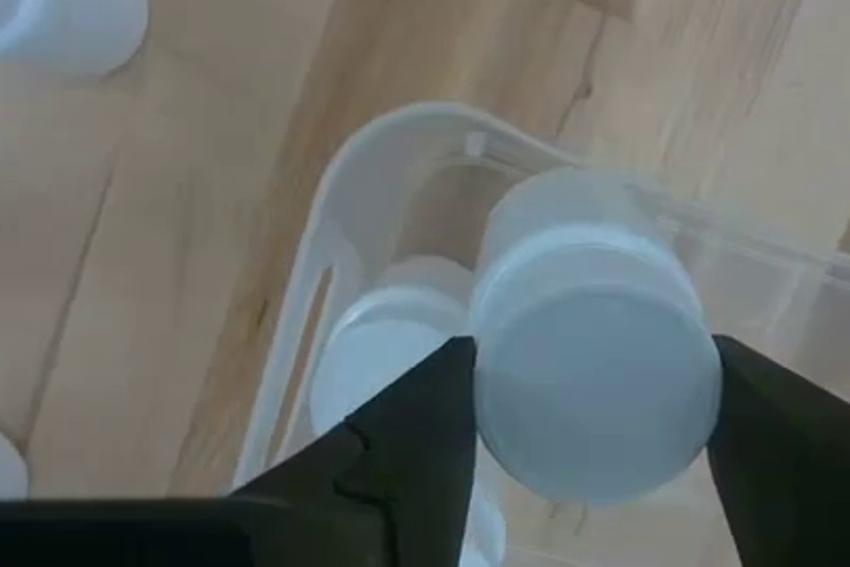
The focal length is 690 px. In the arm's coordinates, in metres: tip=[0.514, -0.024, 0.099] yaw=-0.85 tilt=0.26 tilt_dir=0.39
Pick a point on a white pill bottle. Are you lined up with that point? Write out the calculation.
White pill bottle: pixel (599, 364)
Going straight down, the gripper lands at: (588, 365)
Gap right in the image ≈ -0.001 m
Gap up in the image ≈ 0.003 m
Image right, in the arm's axes = (cos(yaw), sin(yaw)) = (cos(-0.85), sin(-0.85)) = (0.660, -0.751)
Image up, in the arm's axes = (-sin(yaw), cos(yaw)) = (0.751, 0.660)
Move = gap right × image right + gap up × image up = -0.001 × (0.660, -0.751) + 0.003 × (0.751, 0.660) = (0.002, 0.003) m
Goal = tip + move = (0.514, -0.024) + (0.002, 0.003) = (0.516, -0.021) m
Length of the move = √(0.002² + 0.003²) = 0.004 m
Lined up (within 0.02 m)? 0.004 < 0.02, so yes
